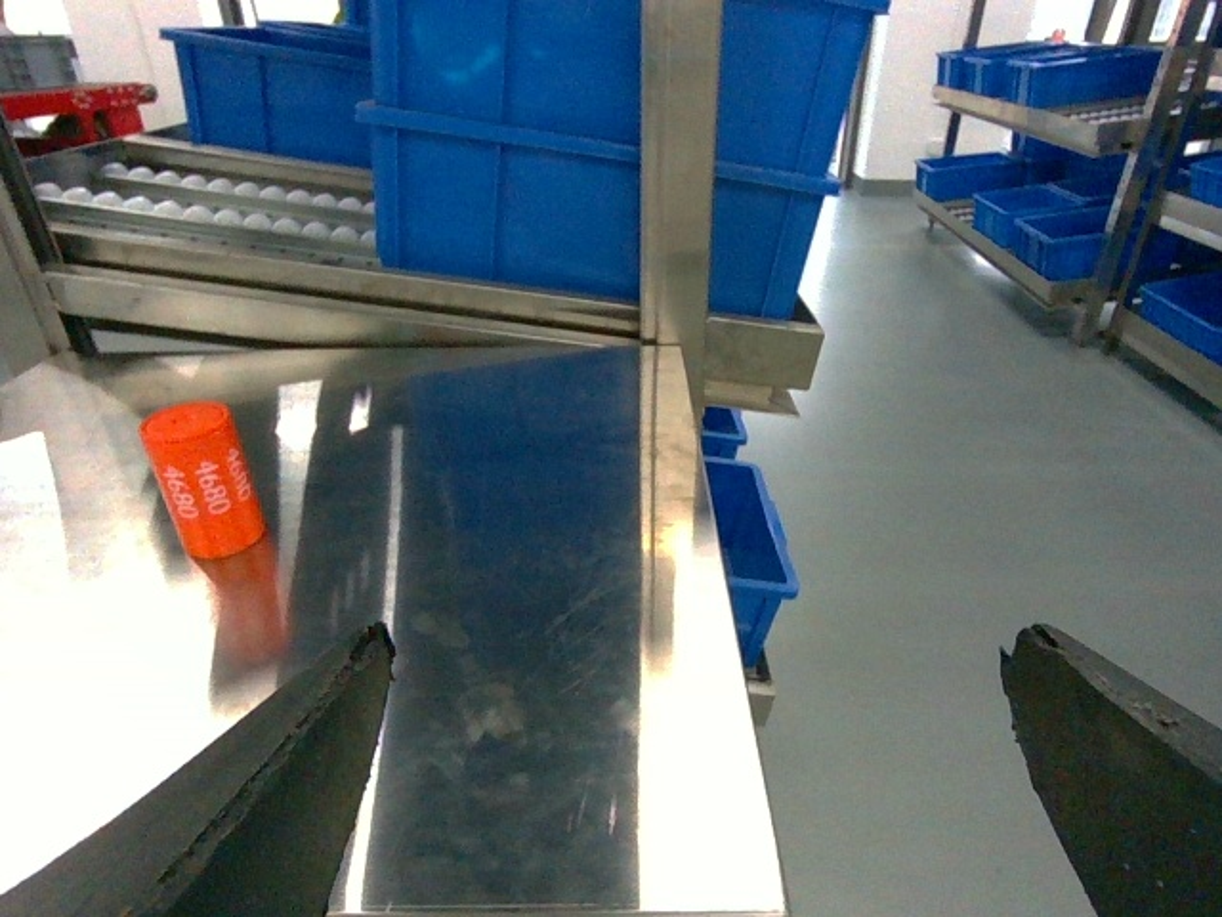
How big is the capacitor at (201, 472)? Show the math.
Actual span ≈ 9.5 cm
Edge pixels: (179, 405), (229, 557)
Span in the image = √((229 − 179)² + (557 − 405)²) = 160 px
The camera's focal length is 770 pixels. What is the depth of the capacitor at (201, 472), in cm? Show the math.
Distance from the camera = focal length × actual span / span in the image = 770 × 9.5 / 160 = 45.7 cm
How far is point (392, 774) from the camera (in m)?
0.328
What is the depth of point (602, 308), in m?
0.794
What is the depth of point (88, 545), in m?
0.474
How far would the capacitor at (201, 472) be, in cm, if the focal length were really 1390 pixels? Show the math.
Distance from the camera = focal length × actual span / span in the image = 1390 × 9.5 / 160 = 82.5 cm
